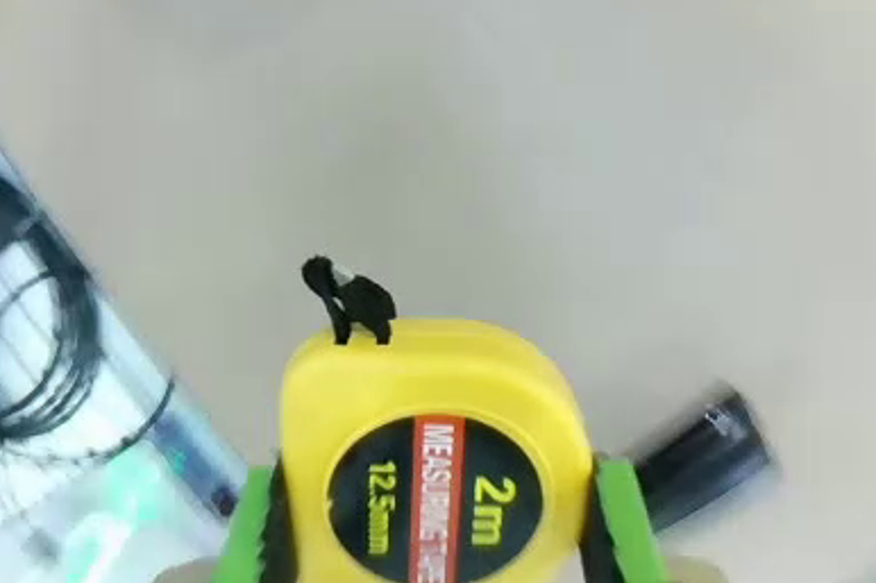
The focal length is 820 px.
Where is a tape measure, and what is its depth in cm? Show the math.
Position in the image: (436, 450)
Edges: (282, 463), (591, 471)
Apparent size = sqrt((591 - 282)^2 + (471 - 463)^2) = 309 px
Actual size: about 5.1 cm
Distance from the camera = focal length * actual size / apparent size = 820 * 5.1 / 309 = 13.5 cm
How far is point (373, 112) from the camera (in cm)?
37.8
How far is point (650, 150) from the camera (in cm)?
38.9
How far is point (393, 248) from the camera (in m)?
0.40
